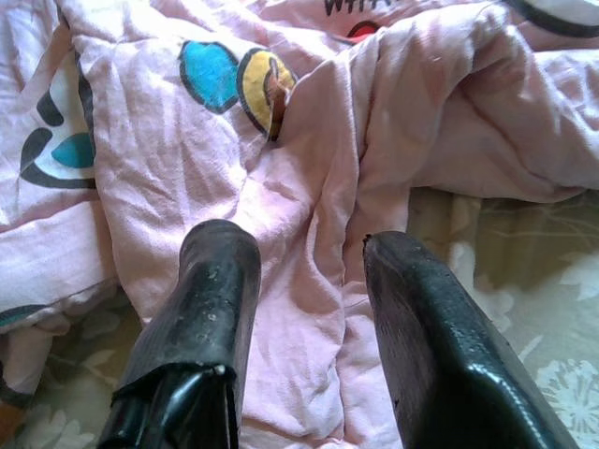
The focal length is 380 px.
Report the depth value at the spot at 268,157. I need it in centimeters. ~23.6 centimeters
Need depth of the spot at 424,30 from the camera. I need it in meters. ~0.191 meters
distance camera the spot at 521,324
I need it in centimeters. ~27.0 centimeters
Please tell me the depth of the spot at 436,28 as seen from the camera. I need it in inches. ~7.4 inches
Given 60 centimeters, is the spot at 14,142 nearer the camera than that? yes
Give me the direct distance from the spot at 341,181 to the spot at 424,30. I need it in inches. ~3.6 inches
